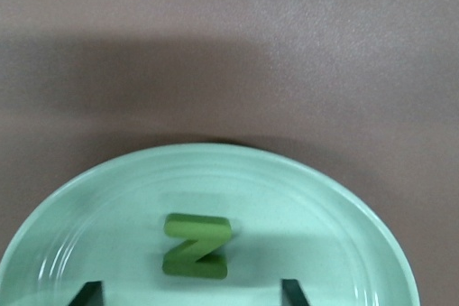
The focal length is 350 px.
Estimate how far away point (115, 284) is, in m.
0.179
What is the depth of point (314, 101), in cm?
15.4
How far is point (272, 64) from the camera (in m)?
0.150
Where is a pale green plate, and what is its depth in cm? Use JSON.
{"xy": [301, 228], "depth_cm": 16.7}
